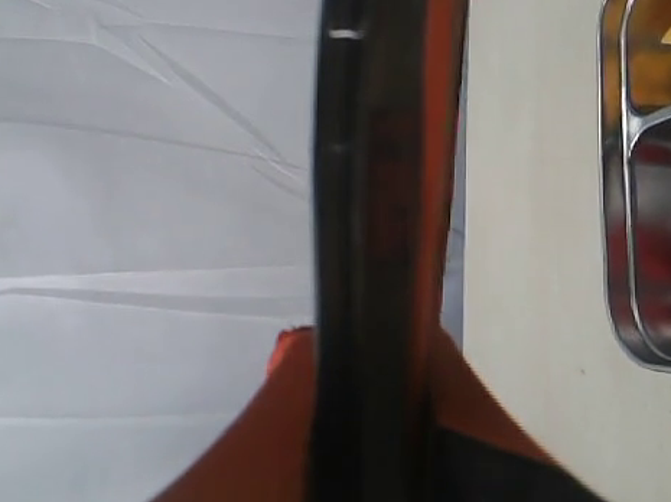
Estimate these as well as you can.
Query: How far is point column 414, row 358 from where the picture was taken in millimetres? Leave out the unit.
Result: 90
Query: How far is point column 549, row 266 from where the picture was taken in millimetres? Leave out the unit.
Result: 576
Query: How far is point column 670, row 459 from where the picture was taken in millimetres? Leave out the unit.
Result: 427
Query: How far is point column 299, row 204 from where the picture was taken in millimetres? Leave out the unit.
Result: 766
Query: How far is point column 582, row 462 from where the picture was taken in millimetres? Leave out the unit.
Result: 520
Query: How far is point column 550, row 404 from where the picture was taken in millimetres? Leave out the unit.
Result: 567
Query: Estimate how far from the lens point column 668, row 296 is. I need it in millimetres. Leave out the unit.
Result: 382
